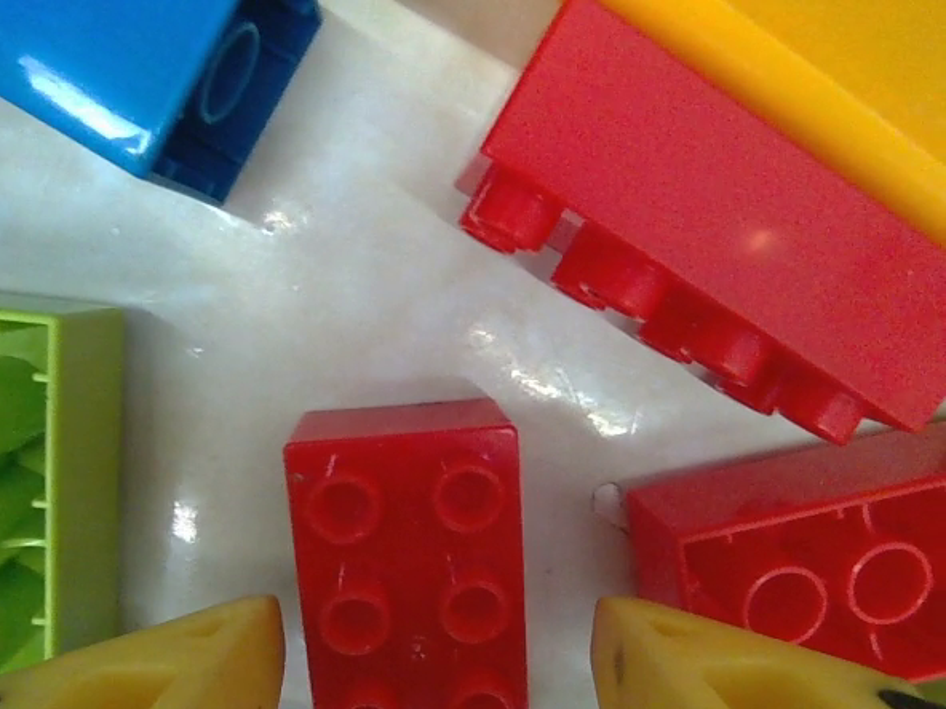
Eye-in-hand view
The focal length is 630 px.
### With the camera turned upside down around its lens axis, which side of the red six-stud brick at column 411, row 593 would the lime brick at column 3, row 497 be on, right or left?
right

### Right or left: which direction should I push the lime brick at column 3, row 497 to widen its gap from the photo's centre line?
left

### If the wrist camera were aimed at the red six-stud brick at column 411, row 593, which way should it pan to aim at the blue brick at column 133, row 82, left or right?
left

